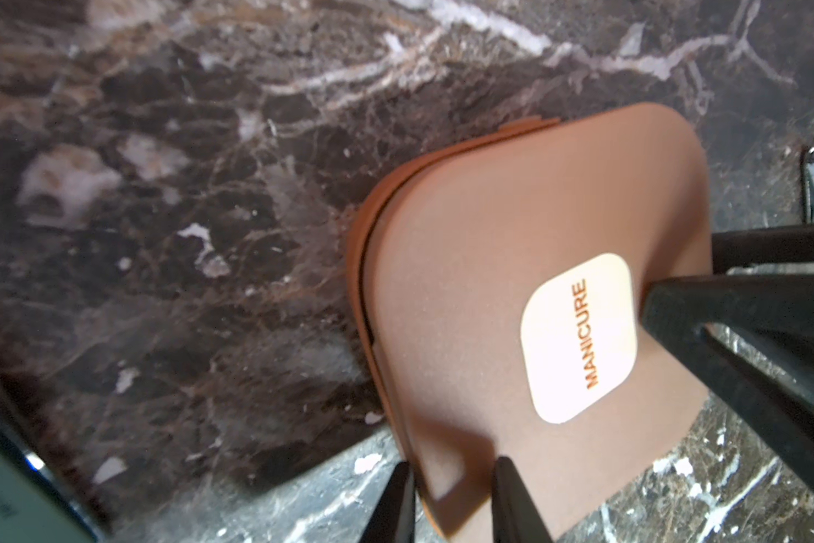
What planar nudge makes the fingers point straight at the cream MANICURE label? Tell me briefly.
Jog 3.4 cm to the right and 3.3 cm up.

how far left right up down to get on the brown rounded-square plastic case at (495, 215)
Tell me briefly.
It needs 1.0 cm to the right and 6.1 cm up.

